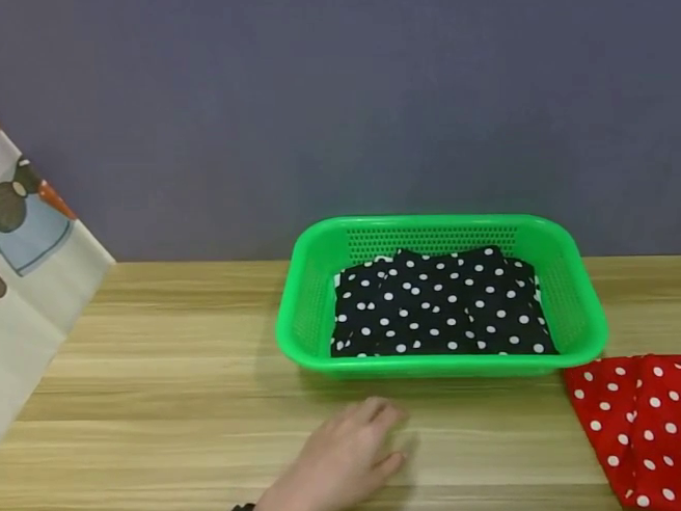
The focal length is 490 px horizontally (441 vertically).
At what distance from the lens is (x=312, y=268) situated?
666 mm

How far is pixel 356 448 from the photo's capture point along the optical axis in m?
0.42

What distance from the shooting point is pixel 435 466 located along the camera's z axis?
511mm

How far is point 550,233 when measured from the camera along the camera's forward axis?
2.007ft

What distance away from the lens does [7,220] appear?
0.62 meters

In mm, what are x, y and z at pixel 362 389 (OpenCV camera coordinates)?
(29, 182, 597)

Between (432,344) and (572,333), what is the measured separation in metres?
0.17

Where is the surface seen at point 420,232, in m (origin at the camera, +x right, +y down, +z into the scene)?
(0.117, -0.037, 0.692)

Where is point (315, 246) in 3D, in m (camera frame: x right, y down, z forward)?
(-0.032, -0.013, 0.666)

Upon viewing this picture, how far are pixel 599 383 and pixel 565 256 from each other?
0.577 ft

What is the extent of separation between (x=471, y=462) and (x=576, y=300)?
240 mm

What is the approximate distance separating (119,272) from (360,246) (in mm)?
371

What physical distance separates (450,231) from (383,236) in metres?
0.10

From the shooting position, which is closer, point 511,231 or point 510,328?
point 510,328

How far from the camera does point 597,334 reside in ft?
1.69

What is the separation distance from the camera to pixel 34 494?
1.789ft

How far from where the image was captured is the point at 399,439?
1.756 feet

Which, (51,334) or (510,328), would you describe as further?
(51,334)

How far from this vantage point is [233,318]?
27.66 inches

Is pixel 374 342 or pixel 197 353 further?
pixel 197 353

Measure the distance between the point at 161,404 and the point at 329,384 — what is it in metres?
0.20
